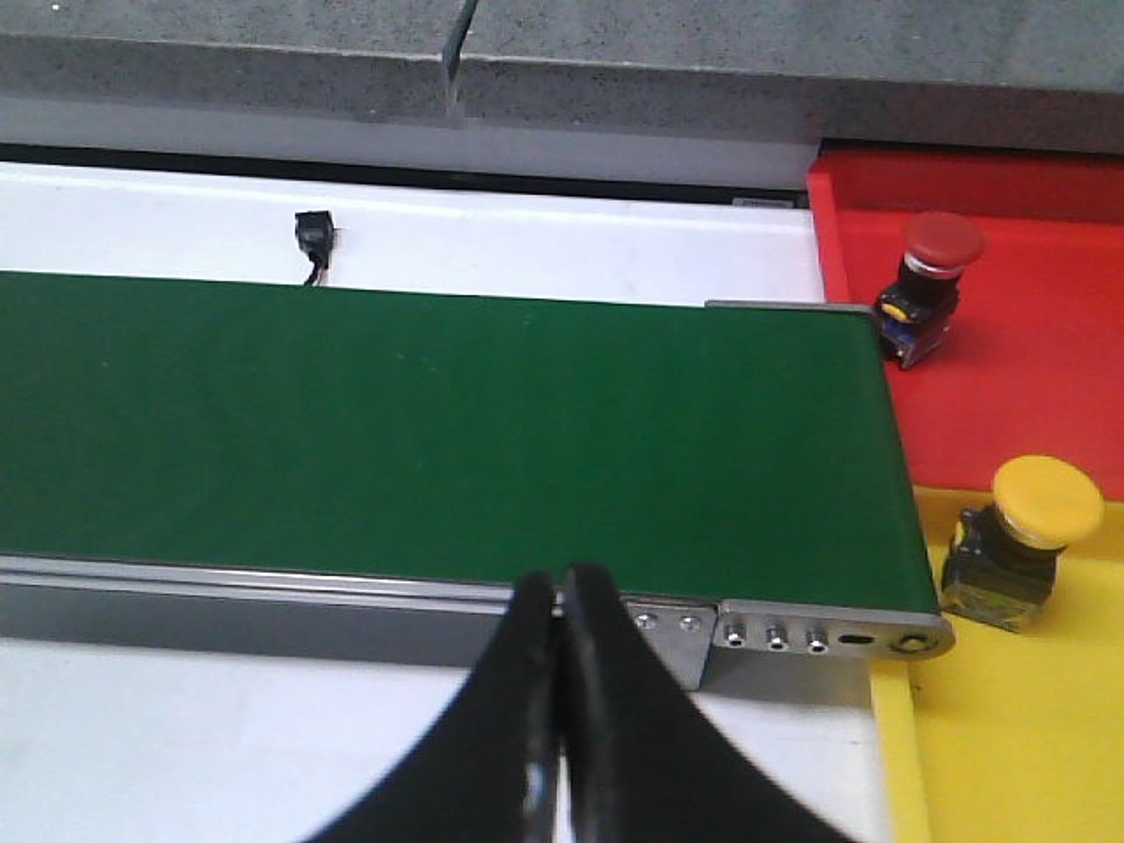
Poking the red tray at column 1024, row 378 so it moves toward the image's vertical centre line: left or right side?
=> right
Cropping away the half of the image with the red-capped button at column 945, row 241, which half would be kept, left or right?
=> left
